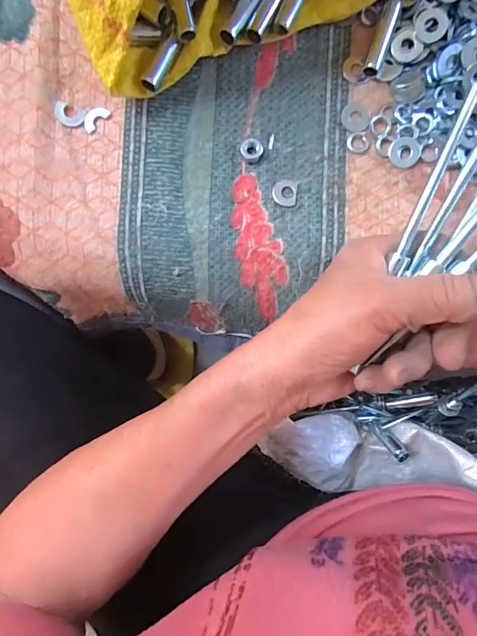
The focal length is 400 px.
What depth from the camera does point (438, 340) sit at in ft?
0.71

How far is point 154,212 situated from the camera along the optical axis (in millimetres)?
250

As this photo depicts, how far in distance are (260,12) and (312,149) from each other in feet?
0.28

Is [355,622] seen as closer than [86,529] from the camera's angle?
Yes

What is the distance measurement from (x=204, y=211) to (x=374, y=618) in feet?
0.76

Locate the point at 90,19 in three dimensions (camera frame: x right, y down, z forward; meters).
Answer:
(-0.078, -0.158, 0.213)

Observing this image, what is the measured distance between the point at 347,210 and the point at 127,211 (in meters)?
0.14

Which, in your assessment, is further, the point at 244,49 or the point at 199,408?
the point at 244,49

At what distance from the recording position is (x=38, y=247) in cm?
25.2

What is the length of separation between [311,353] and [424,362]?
0.206ft

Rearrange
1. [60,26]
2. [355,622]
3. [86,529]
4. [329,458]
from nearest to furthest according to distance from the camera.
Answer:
[355,622], [86,529], [60,26], [329,458]

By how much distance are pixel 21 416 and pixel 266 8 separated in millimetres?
315

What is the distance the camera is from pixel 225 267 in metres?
0.26

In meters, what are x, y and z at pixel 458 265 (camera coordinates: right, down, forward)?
(0.111, -0.027, 0.204)

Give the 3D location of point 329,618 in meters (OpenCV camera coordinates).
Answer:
(0.042, 0.138, 0.185)

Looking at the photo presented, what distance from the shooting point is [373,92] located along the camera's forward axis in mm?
258

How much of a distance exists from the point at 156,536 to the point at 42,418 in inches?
5.06

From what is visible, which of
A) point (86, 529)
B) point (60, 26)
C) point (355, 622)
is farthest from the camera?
point (60, 26)

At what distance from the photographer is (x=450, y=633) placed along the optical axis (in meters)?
0.19

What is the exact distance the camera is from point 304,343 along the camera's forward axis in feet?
0.67

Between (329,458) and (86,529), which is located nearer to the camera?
(86,529)

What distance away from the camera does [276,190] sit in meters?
0.25

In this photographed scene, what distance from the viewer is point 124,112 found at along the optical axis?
252mm
